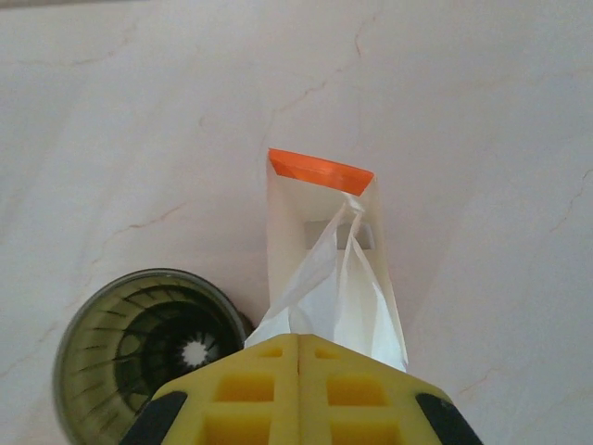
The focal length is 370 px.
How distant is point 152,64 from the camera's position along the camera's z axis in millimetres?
333

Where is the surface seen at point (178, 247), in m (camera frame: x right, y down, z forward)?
(-0.093, 0.020, 0.291)

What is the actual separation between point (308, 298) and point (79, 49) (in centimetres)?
35.7

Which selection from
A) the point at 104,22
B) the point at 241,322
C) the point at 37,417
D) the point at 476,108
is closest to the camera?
the point at 241,322

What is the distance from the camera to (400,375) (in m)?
0.07

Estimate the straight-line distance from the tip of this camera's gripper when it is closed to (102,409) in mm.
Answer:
168

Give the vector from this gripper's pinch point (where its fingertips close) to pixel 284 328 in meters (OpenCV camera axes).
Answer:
(-0.004, -0.003, 0.012)

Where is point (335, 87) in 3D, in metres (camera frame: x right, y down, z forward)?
(0.037, -0.121, 0.327)

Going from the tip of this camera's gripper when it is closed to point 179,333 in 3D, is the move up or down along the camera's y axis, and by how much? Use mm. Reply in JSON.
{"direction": "down", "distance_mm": 45}

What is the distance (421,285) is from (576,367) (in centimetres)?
12.5

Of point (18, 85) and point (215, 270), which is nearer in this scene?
point (215, 270)

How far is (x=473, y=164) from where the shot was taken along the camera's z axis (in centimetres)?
30.9

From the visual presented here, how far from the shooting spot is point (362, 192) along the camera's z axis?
16.8cm

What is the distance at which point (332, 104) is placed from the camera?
323 millimetres

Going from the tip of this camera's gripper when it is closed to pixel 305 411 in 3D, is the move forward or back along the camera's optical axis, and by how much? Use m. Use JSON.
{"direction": "back", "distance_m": 0.035}

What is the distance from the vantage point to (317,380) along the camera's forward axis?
0.07m

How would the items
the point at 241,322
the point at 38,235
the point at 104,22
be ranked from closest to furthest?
1. the point at 241,322
2. the point at 38,235
3. the point at 104,22

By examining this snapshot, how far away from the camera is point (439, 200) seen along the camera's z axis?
0.30 meters

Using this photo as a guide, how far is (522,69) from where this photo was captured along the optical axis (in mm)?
332

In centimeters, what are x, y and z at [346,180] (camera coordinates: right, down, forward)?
(2.4, -2.0, 16.9)

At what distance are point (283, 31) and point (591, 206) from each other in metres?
0.31

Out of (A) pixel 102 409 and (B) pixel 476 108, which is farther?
(B) pixel 476 108

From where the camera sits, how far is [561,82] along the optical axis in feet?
1.08

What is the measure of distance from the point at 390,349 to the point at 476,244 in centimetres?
20.1

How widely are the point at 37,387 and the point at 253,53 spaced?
324 mm

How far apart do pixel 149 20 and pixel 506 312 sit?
0.41m

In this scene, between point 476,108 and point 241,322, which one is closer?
point 241,322
